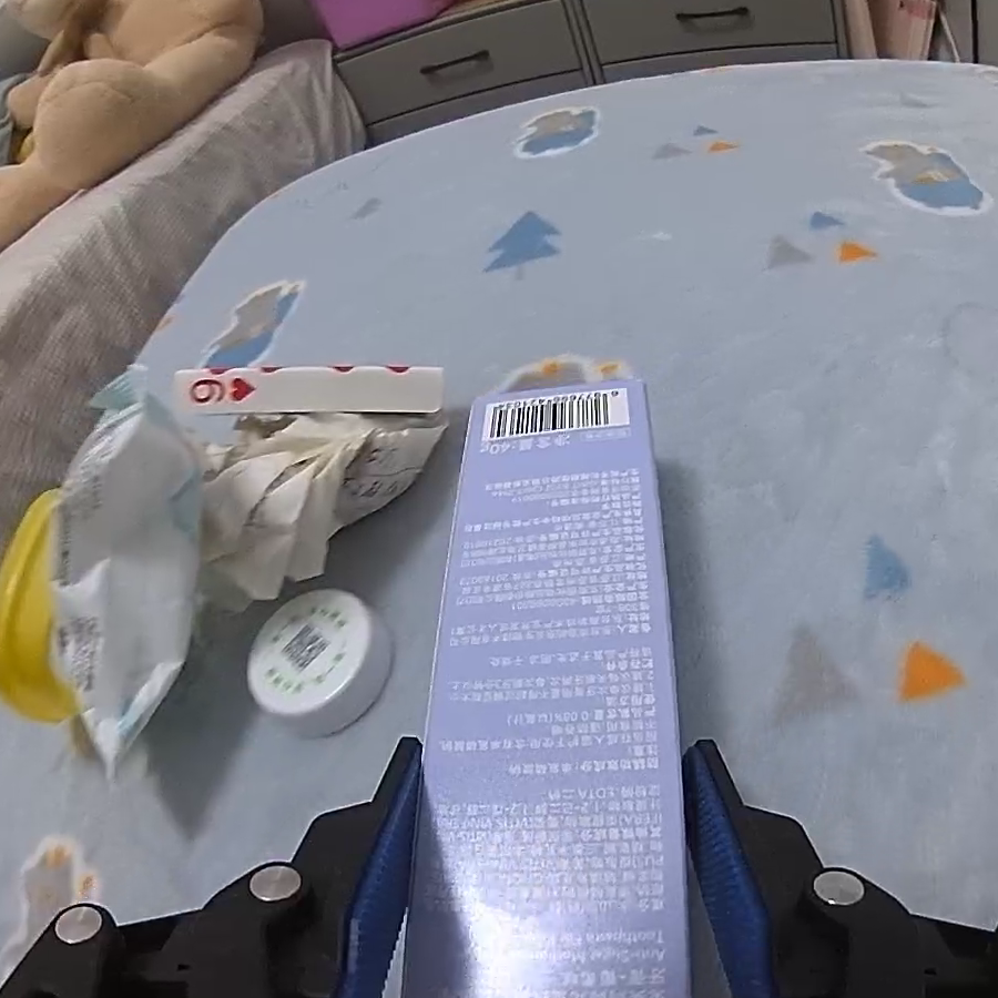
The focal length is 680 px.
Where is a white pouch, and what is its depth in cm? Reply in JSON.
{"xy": [130, 552], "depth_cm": 14.6}
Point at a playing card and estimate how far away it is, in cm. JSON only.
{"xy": [307, 387], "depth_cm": 18.8}
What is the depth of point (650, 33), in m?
0.905
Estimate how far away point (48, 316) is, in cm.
50.2
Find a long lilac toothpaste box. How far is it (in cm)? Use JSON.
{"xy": [557, 684], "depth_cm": 11.6}
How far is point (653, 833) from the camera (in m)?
0.098
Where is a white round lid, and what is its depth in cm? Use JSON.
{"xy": [319, 661], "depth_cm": 16.5}
